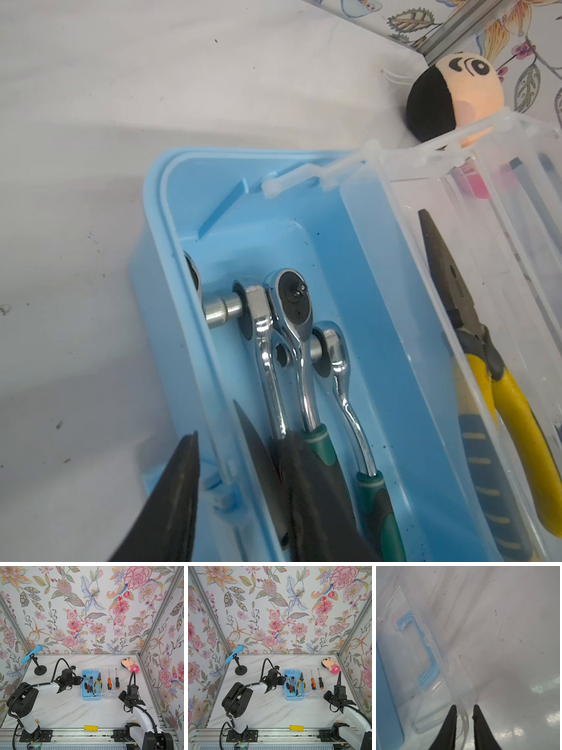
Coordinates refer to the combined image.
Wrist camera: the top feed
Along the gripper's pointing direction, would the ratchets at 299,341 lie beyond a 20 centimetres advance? No.
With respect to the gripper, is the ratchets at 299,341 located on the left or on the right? Right.
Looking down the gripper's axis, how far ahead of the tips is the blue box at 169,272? 3.3 centimetres.
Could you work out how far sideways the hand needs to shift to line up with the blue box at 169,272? 2.4 centimetres left.
